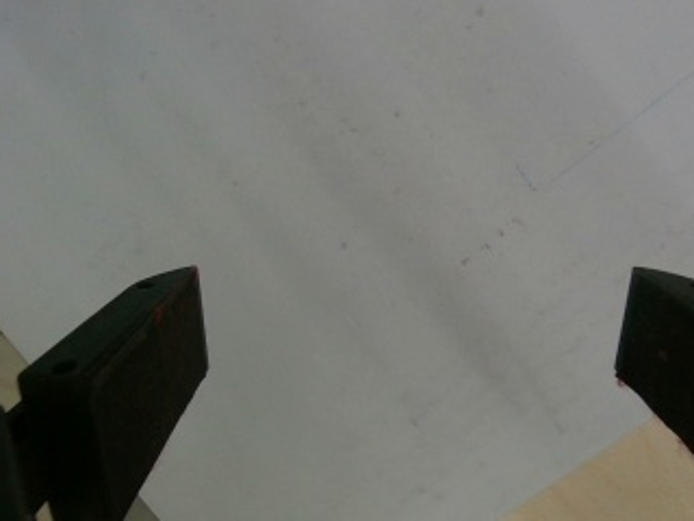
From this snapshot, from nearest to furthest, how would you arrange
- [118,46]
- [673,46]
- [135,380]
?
[135,380]
[673,46]
[118,46]

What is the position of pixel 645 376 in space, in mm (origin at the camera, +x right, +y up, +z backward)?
(56, -22, -86)

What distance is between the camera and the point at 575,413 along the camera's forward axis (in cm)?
21.9

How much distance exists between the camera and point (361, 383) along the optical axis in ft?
0.748

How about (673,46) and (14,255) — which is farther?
(14,255)

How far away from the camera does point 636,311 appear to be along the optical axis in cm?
8.8

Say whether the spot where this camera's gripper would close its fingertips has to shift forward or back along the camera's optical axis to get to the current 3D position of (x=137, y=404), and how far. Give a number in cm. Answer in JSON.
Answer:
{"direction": "back", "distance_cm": 4.0}

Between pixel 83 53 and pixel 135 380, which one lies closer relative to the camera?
pixel 135 380

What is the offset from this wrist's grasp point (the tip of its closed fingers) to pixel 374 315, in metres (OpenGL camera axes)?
(0.000, -0.018, -0.112)

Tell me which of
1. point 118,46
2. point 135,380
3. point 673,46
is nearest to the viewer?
point 135,380

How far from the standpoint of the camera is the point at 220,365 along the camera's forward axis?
0.234 m

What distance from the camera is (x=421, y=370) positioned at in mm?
224

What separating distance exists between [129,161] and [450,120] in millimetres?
152

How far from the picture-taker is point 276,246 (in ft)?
0.737

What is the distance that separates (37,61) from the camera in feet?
0.745

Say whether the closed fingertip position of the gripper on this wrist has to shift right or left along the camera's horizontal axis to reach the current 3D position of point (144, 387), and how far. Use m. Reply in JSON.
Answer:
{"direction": "left", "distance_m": 0.044}

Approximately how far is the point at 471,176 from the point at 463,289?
0.052 m

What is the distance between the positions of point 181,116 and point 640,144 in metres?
0.210

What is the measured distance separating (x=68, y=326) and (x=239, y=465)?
11.1cm

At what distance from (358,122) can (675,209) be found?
14.8cm

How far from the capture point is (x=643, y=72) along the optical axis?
0.201m

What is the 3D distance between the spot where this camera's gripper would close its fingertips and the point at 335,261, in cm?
11.3

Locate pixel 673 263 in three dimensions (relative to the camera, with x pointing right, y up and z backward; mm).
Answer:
(149, -1, -208)

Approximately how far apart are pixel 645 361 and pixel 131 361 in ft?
0.292

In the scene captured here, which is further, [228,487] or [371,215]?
[228,487]

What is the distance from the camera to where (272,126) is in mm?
219

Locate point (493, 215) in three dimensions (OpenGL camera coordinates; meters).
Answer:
(0.067, 0.020, -0.214)
